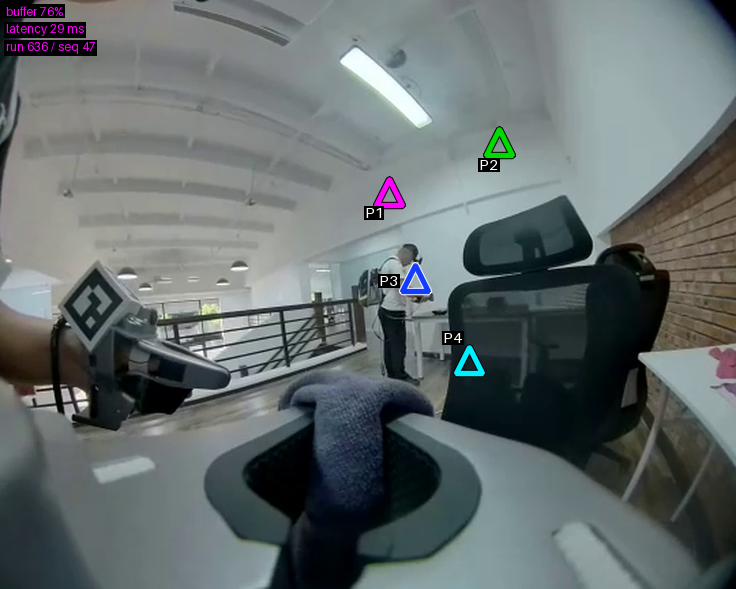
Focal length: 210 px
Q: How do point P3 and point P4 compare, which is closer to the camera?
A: point P4
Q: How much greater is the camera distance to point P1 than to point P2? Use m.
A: 1.18 m
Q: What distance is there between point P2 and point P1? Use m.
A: 1.79 m
